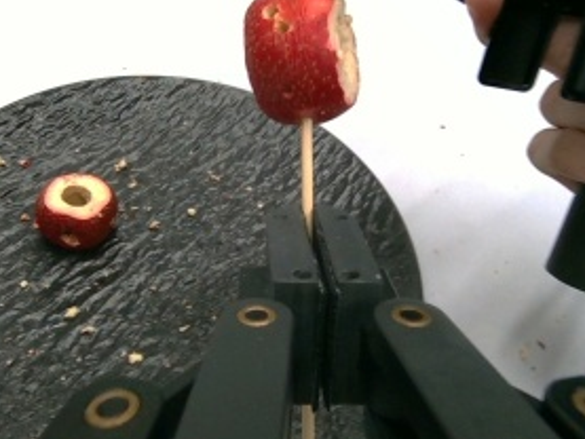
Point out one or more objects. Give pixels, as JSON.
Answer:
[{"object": "wooden skewer", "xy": [309, 165]}, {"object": "red fruit ring", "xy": [298, 51]}]

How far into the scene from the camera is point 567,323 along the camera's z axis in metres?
0.23

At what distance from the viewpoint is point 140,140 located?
221mm

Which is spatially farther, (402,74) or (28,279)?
(402,74)

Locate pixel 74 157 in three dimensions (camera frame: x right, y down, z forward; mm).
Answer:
(-100, -29, 204)

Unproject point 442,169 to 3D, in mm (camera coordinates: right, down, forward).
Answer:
(90, -30, 284)

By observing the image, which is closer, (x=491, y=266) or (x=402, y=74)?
(x=491, y=266)

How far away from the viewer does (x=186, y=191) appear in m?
0.21

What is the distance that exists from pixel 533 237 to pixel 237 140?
0.568ft

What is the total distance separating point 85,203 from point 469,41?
356mm

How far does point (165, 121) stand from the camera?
0.758ft

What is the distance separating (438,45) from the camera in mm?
387

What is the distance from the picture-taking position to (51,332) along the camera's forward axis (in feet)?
0.51

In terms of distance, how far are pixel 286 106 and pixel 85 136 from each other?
0.16 metres

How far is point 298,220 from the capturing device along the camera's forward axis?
0.300 ft

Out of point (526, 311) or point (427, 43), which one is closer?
point (526, 311)

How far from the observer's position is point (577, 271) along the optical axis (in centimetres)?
15.5

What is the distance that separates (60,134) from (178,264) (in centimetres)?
8.7
